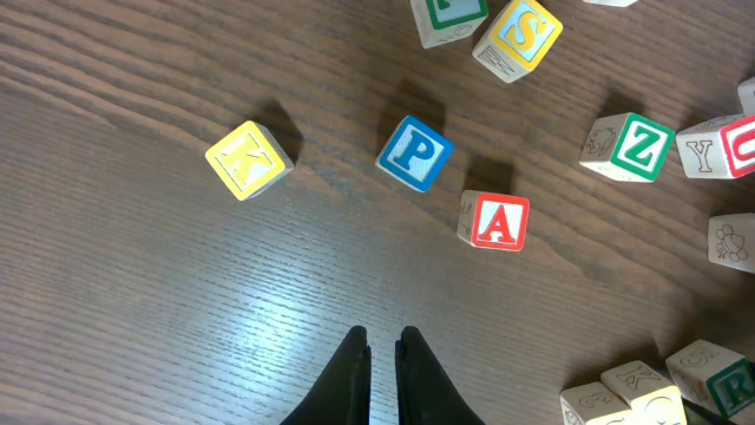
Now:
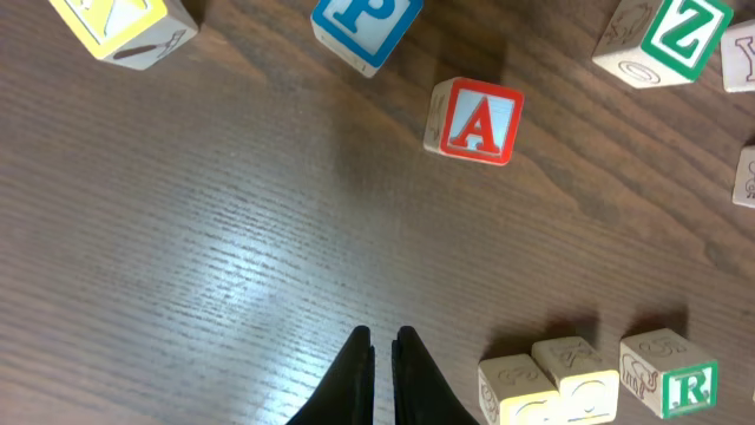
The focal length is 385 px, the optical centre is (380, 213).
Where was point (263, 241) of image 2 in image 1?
[339, 313]
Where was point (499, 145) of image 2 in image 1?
[515, 237]
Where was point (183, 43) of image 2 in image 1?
[283, 176]
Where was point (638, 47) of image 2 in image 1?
[609, 161]
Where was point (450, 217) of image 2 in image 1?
[481, 287]
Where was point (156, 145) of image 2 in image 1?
[263, 247]
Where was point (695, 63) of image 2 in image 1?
[653, 168]
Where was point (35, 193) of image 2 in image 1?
[178, 286]
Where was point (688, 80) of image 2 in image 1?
[650, 180]
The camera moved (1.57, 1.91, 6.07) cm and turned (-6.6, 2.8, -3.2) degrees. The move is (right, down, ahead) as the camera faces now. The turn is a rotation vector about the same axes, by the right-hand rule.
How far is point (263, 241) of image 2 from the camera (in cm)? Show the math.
In image 1: (339, 313)
Lens distortion: small
Corrected for the turn = (339, 313) rotated by (6.6, -2.8, 3.2) degrees = (317, 264)
Disparity in x = 317 - 263 = 54 px
Pixels from centre = 317 - 380 = -63 px
Depth = (focal length · move right - pixels from centre · move ahead) / disparity = (385 · 1.57 - (-63) · 6.07) / 54 = (604.45 - (-382.41)) / 54 = 986.86 / 54 = 18.3 cm
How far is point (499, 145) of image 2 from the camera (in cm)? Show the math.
In image 1: (515, 237)
Lens distortion: small
Corrected for the turn = (515, 237) rotated by (6.6, -2.8, 3.2) degrees = (494, 199)
Disparity in y = 199 - 145 = 54 px
Pixels from centre = 199 - 213 = -14 px
Depth = (focal length · move down - pixels from centre · move ahead) / disparity = (385 · 1.91 - (-14) · 6.07) / 54 = (735.35 - (-84.98)) / 54 = 820.33 / 54 = 15.2 cm
